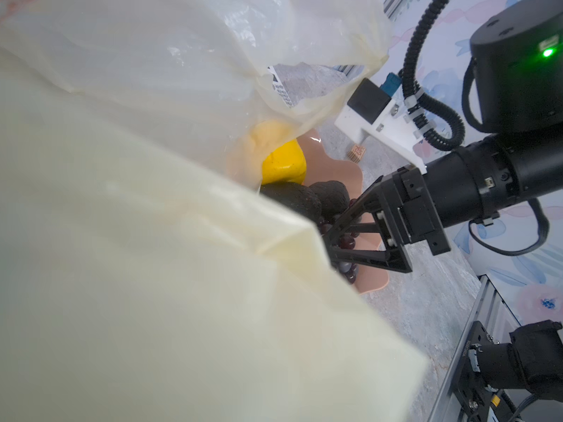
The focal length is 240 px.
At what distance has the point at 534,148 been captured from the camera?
0.521ft

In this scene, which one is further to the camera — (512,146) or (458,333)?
(458,333)

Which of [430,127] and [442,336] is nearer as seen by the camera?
[430,127]

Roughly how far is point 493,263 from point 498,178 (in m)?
0.625

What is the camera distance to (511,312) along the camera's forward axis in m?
0.595

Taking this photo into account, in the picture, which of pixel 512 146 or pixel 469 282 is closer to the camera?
pixel 512 146

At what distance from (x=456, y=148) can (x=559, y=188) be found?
72mm

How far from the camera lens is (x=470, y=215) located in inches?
7.24

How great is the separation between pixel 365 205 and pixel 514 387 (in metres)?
0.439

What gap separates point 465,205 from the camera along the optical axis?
0.180 m

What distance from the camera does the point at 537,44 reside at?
124mm

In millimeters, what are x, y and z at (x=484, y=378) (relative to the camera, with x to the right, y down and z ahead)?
(357, 276, 388)

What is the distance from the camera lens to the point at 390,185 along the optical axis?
6.94 inches

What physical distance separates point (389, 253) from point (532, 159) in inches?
4.58

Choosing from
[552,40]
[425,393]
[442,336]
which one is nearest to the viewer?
[552,40]

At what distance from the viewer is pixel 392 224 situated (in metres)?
0.175

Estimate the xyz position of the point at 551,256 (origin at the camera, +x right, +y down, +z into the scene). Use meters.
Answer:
(0.644, 0.100, 0.522)

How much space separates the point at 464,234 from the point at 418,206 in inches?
24.98

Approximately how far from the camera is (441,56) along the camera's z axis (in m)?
0.618

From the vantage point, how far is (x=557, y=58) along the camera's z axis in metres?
0.124

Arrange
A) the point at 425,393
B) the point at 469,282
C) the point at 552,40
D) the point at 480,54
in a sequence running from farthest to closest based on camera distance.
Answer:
the point at 469,282, the point at 425,393, the point at 480,54, the point at 552,40

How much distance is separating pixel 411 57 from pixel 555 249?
26.36 inches

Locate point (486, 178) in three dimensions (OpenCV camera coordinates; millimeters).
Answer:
(157, -23, 172)
